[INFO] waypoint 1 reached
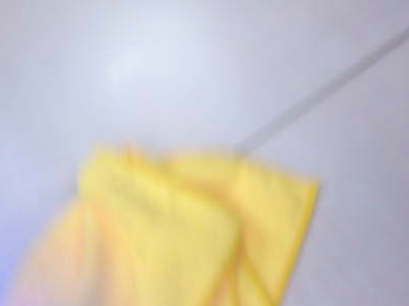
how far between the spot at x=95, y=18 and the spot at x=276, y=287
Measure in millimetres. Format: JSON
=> {"result_mm": 255}
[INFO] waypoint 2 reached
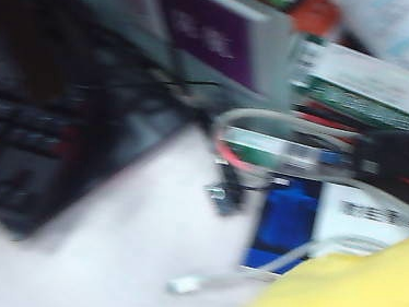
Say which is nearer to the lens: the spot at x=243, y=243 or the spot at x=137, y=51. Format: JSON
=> {"result": "spot at x=243, y=243"}
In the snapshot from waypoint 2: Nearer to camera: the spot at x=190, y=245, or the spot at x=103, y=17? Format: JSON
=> {"result": "spot at x=190, y=245"}
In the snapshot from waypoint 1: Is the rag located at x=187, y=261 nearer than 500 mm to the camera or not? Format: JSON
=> {"result": true}
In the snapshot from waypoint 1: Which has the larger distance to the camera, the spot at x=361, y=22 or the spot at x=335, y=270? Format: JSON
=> {"result": "spot at x=361, y=22"}
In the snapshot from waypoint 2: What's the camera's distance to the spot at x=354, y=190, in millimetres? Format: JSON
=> {"result_mm": 427}
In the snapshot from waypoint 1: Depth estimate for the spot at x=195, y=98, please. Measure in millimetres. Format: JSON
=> {"result_mm": 351}
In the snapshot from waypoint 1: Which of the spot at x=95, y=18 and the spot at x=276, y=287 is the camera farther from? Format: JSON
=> {"result": "spot at x=95, y=18"}
